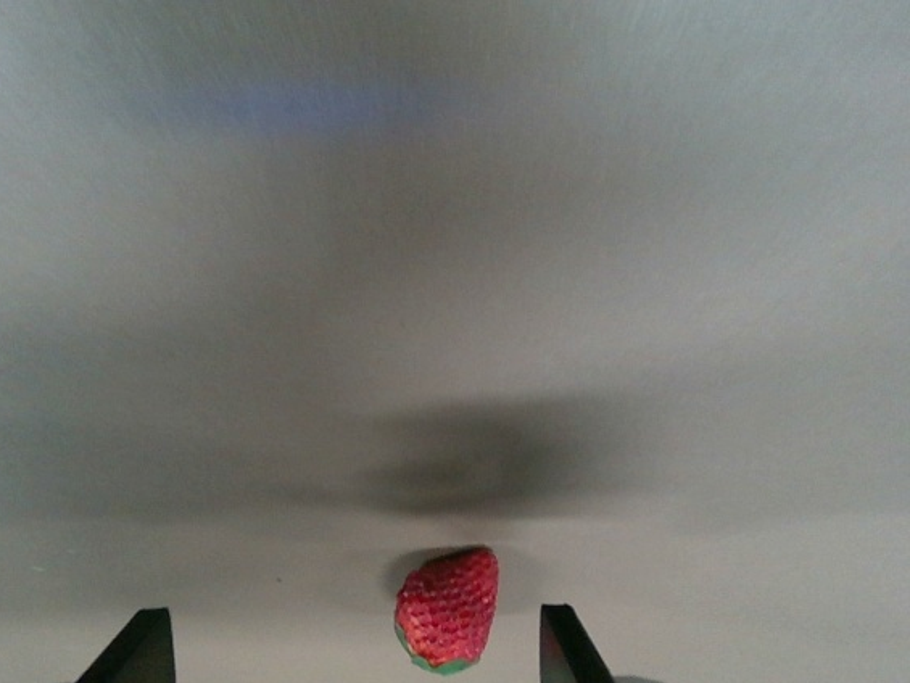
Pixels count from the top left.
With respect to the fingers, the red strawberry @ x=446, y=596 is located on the right.
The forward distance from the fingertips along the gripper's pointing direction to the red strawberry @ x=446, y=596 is 0.02 m.
